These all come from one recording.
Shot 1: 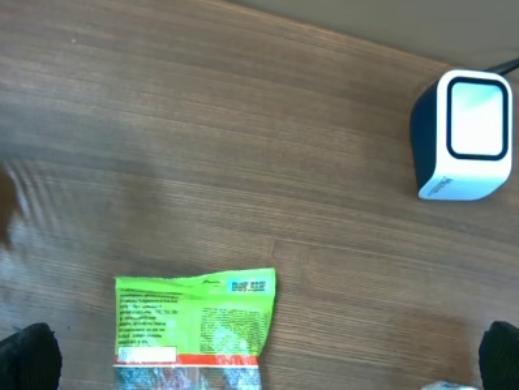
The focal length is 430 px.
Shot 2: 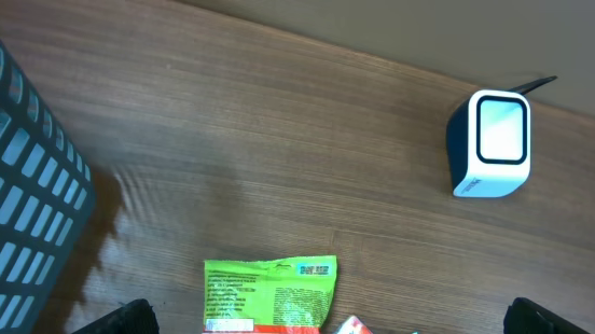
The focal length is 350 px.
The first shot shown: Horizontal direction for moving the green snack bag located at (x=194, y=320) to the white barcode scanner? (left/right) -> right
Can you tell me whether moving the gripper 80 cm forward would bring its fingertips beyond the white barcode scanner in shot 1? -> Yes
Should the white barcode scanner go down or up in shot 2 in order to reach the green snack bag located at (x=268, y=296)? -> down
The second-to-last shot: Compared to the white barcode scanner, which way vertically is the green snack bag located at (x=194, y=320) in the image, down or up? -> down
